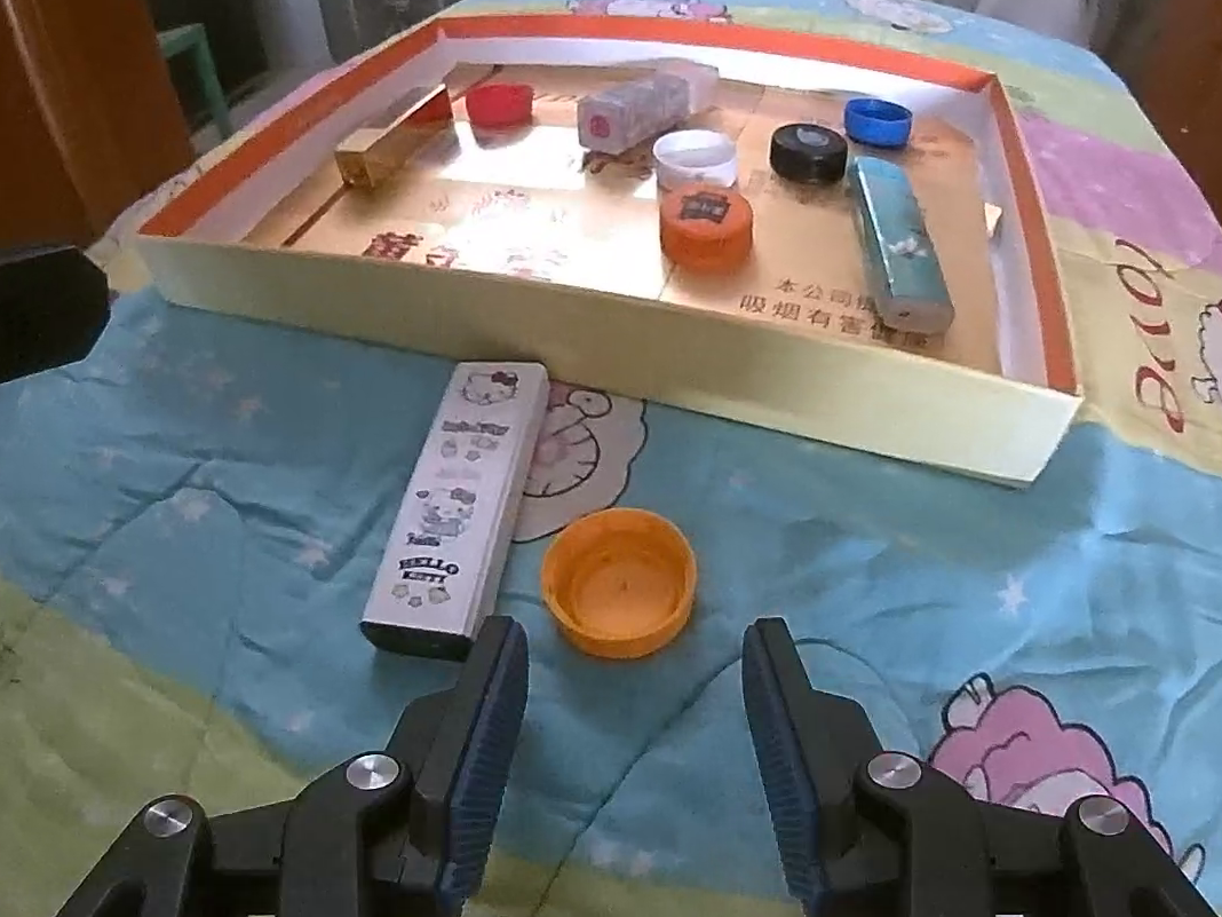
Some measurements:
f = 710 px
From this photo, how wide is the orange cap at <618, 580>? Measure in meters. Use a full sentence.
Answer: To grasp the orange cap at <618, 580>, the gripper must open about 0.030 m.
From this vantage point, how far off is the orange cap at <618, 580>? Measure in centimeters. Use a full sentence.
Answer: Seen from the camera, the orange cap at <618, 580> lies at a depth of 14.4 cm.
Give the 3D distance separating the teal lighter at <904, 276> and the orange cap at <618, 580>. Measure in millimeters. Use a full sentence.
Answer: The 3D distance between the teal lighter at <904, 276> and the orange cap at <618, 580> comes to 123 mm.
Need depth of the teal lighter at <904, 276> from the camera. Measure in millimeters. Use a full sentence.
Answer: The teal lighter at <904, 276> has a depth from the camera of 192 mm.
